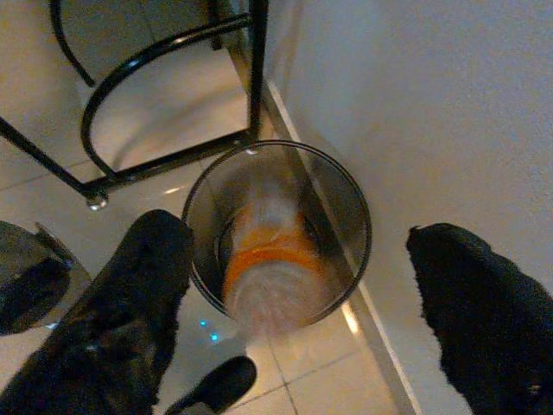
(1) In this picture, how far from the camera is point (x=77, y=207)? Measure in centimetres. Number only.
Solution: 71.5
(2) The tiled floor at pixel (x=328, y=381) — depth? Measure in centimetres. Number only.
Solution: 67.4
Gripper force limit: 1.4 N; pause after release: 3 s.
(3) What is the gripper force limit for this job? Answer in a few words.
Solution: 1.4 N
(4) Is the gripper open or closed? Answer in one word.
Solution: Open
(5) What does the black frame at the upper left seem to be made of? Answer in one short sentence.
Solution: It seems to be made of metal tubing.
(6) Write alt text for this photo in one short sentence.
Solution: A blurred orange and whitish object in a round bin beside a wall, seen between two dark gripper fingers.
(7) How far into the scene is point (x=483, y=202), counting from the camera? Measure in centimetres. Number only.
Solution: 30.8
